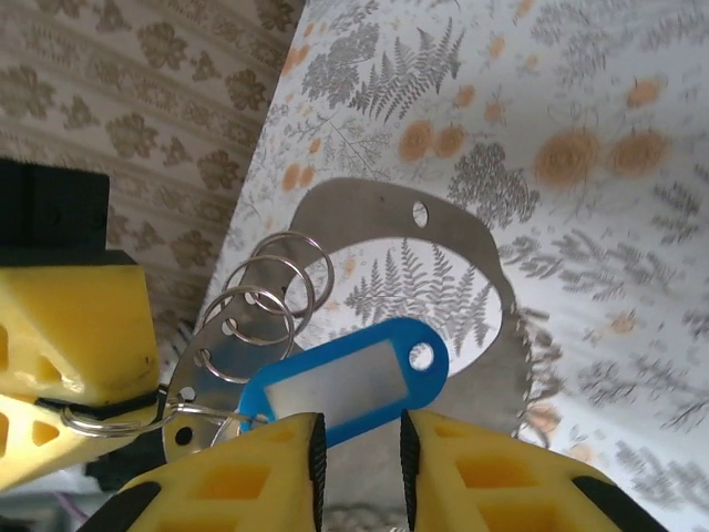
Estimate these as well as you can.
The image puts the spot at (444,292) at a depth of 32.5 cm.
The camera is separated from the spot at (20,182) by 13.4 cm.
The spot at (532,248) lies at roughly 28.0 cm from the camera.
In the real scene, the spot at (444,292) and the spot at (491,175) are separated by 9.3 cm, point to point.
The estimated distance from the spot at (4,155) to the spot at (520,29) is 63.2 cm.
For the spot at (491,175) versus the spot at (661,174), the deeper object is the spot at (491,175).
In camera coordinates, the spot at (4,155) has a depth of 56.0 cm.
